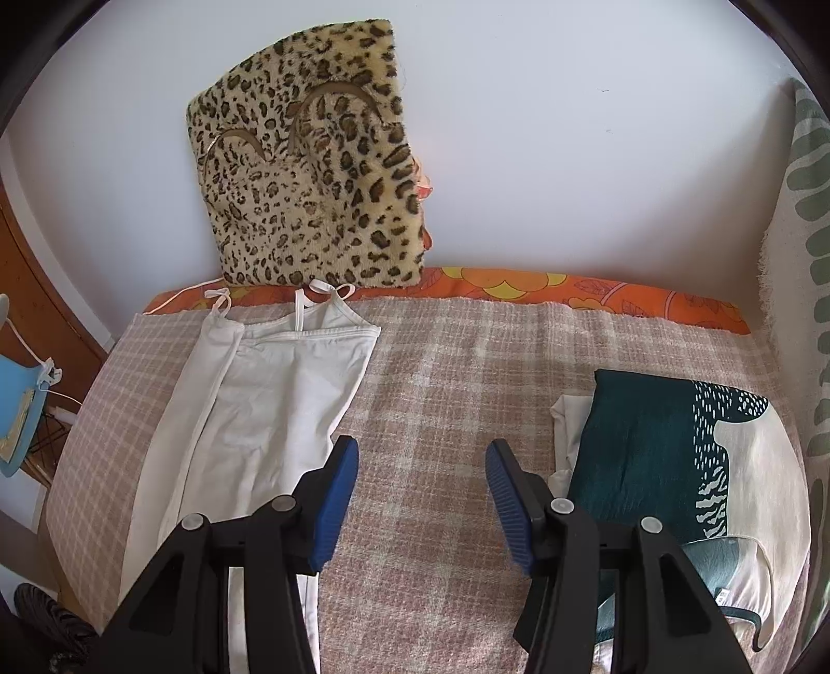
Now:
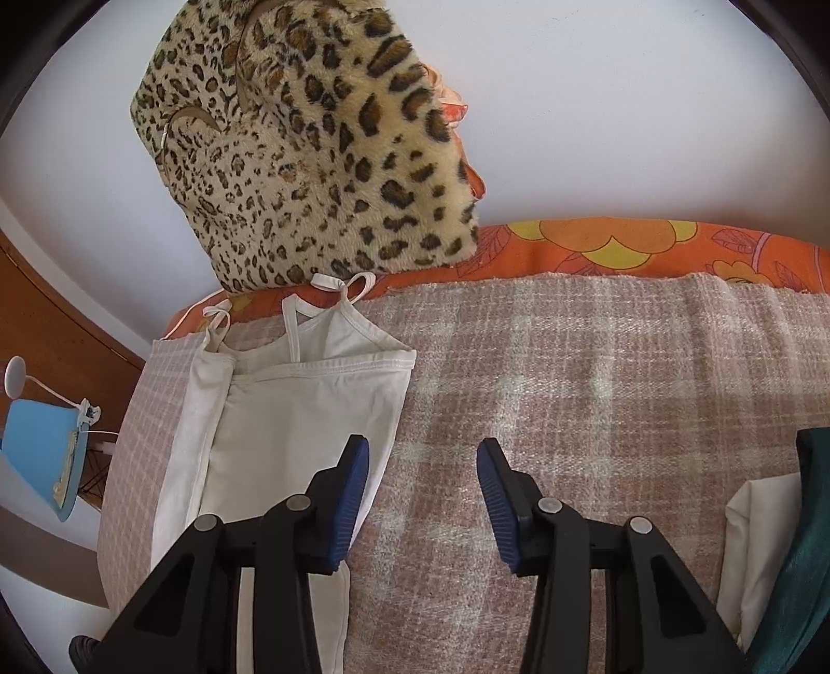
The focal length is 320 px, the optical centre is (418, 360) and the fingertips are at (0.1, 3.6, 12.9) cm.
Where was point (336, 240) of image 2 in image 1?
[333, 260]
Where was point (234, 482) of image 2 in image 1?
[240, 406]
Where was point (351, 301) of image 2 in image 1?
[341, 298]
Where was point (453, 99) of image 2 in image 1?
[425, 183]
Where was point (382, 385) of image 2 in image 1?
[361, 342]
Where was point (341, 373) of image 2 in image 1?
[334, 336]
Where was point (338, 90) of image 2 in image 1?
[362, 168]
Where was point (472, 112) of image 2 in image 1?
[435, 191]
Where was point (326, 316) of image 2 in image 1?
[322, 305]
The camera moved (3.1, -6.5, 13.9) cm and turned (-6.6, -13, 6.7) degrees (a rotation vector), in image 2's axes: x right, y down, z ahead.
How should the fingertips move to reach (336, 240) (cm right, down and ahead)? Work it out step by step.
Match in image 1: (333, 260)
Lens distortion: small
Without the rotation = (333, 260) rotated by (6.6, 13, -6.7) degrees = (392, 229)
Disparity in x = 392 − 336 = 56 px
Pixels from centre = 392 − 418 = -26 px
Depth = (focal length × move right − pixels from centre × move ahead) / disparity = (320 × 3.1 − (-26) × 13.9) / 56 = (992 − (-361.4)) / 56 = 1353.4 / 56 = 24.2 cm
Right of the camera ≈ -6.7 cm
Down from the camera ≈ -9.7 cm
Offset = (right, down, depth) − fingertips = (-6.7, -9.7, 24.2) − (0.1, 3.6, 12.9) = (-6.8, -13.3, 11.3) cm
Between the fingers? no
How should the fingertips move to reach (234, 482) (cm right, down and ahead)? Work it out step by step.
Match in image 1: (240, 406)
Lens distortion: too large to triangulate
Depth ≈ 20.2 cm
Right of the camera ≈ -14.1 cm
Down from the camera ≈ 9.4 cm
Offset = (right, down, depth) − fingertips = (-14.1, 9.4, 20.2) − (0.1, 3.6, 12.9) = (-14.2, 5.8, 7.3) cm
Between the fingers? no
